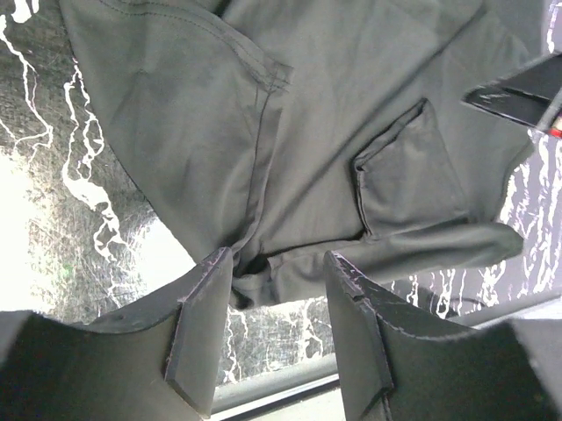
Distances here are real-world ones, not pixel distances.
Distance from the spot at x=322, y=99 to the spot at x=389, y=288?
Approx. 22.6 cm
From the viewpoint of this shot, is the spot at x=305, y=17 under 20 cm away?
No
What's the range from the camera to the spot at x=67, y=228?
Approx. 22.5 cm
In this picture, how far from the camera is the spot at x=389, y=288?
Approx. 39.3 cm
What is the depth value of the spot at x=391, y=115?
Approx. 35.1 cm
